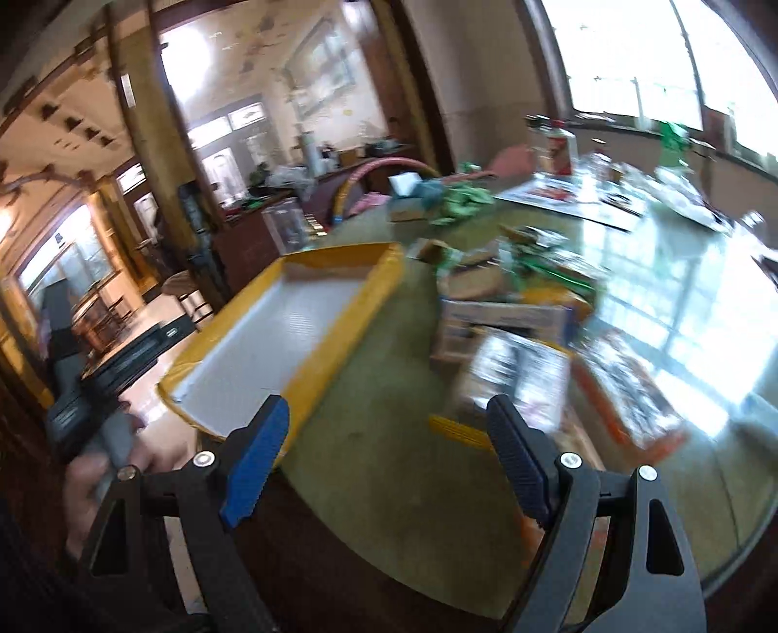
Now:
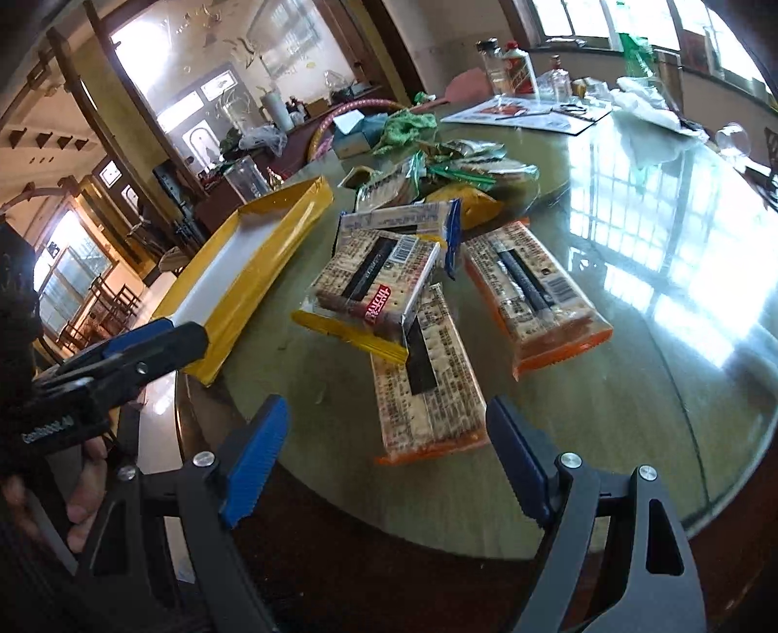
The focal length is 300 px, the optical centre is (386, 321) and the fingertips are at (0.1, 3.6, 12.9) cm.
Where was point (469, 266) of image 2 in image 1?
[580, 374]
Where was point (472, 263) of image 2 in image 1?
[588, 373]
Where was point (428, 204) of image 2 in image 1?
[544, 308]
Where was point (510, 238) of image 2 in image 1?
[613, 349]
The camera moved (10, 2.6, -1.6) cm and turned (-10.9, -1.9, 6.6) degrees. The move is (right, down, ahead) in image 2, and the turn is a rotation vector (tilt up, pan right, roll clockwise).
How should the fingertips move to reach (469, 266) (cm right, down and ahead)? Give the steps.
Match in image 1: (580, 374)
Lens distortion: too large to triangulate
Depth ≈ 20.9 cm
Right of the camera ≈ 6.0 cm
Down from the camera ≈ -4.0 cm
Offset = (right, down, depth) − fingertips = (6.0, -4.0, 20.9) − (0.1, 3.6, 12.9) = (5.9, -7.6, 8.0) cm
Is that point where the fingertips would close? no
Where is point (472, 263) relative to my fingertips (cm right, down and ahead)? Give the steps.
Match in image 1: (588, 373)
Lens distortion: too large to triangulate
Depth ≈ 20.2 cm
Right of the camera ≈ 6.1 cm
Down from the camera ≈ -4.0 cm
Offset = (right, down, depth) − fingertips = (6.1, -4.0, 20.2) − (0.1, 3.6, 12.9) = (6.0, -7.6, 7.3) cm
Is that point where the fingertips would close? no
